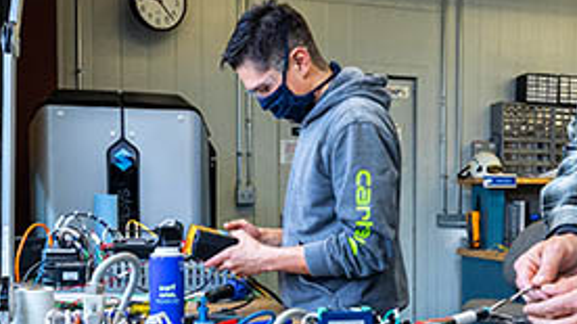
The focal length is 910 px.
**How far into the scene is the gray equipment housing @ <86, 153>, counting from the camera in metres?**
3.05 meters

